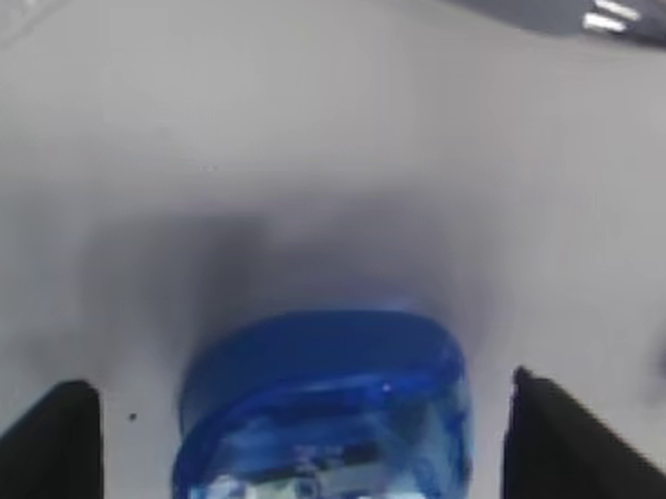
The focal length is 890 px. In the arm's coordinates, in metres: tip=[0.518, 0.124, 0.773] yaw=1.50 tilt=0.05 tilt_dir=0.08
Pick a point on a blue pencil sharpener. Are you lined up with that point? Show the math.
Blue pencil sharpener: at (321, 467)
Spot straight below the gripper: (306, 443)
Error right in the picture ~ 0.002 m
Error up in the picture ~ 0.002 m
Picture right, in the arm's axes = (cos(yaw), sin(yaw)) = (cos(1.50), sin(1.50)) = (0.071, 0.997)
Picture up, in the arm's axes = (-sin(yaw), cos(yaw)) = (-0.997, 0.071)
Move = error right * picture right + error up * picture up = 0.002 * (0.071, 0.997) + 0.002 * (-0.997, 0.071) = (-0.002, 0.002) m
Goal = tip + move = (0.518, 0.124) + (-0.002, 0.002) = (0.516, 0.126) m
Length of the move = sqrt((-0.002)**2 + 0.002**2) = 0.003 m
Lined up (within 0.02 m)? 0.003 < 0.02, so yes
